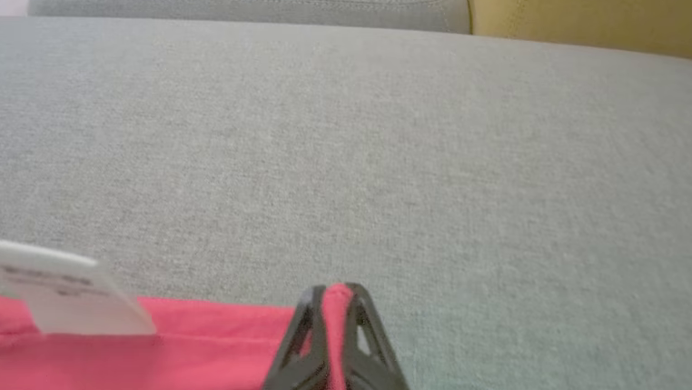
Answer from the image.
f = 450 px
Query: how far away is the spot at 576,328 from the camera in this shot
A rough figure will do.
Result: Looks like 18 centimeters.
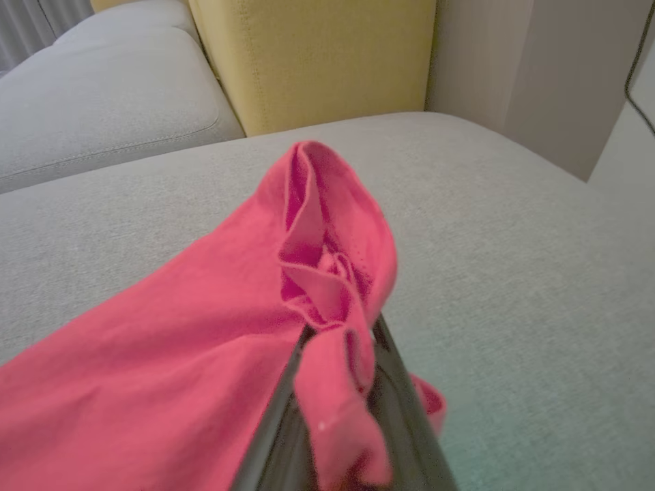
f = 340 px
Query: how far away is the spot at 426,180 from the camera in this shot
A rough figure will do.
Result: Looks like 30 centimeters.
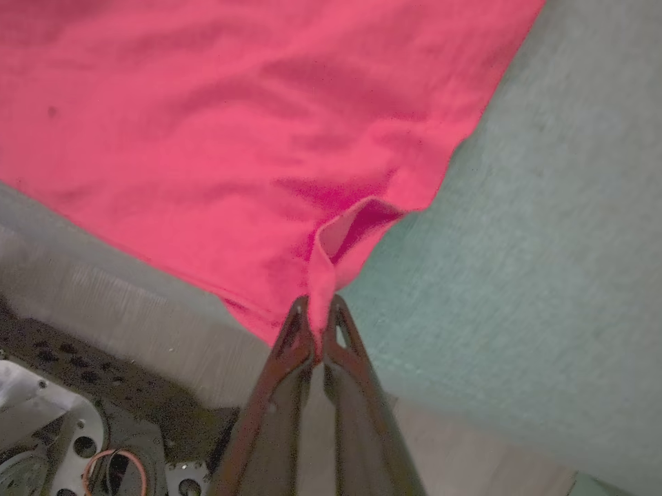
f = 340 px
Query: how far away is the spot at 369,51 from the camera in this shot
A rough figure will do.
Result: Looks like 13 centimeters.
